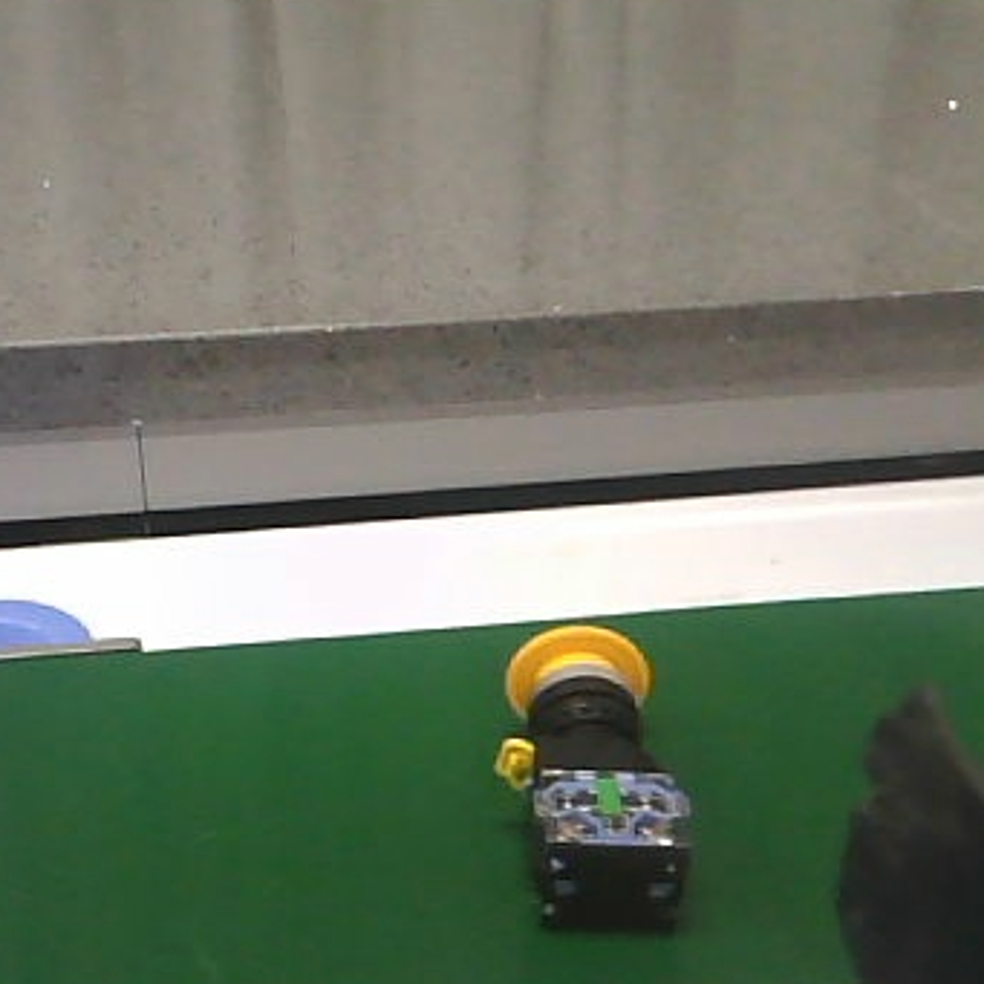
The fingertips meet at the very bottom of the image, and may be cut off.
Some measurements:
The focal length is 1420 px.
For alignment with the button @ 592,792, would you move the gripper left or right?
Right
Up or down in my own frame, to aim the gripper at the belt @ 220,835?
Down
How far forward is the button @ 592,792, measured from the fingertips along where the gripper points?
7.8in
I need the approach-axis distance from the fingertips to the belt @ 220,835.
8.7in
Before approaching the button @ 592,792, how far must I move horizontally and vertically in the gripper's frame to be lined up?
Right: 2.5in and down: 4.0in
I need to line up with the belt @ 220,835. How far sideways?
Left: 1.0in
